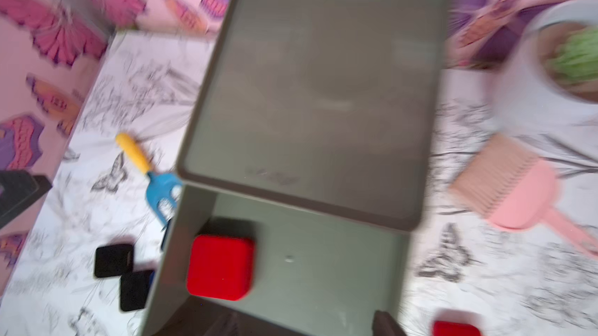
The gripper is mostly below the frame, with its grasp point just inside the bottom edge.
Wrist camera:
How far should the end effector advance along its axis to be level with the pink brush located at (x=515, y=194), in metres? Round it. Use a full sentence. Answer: The remaining forward travel before the fingers are even with the pink brush located at (x=515, y=194) is 0.25 metres.
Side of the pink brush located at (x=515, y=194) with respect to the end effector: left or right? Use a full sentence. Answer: Measured against the claw, the pink brush located at (x=515, y=194) lies right.
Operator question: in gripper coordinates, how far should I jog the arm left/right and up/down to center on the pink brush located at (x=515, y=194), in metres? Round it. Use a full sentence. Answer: The sideways and vertical offset from the gripper's axis to the pink brush located at (x=515, y=194) is 0.30 metres to the right and 0.07 metres down.
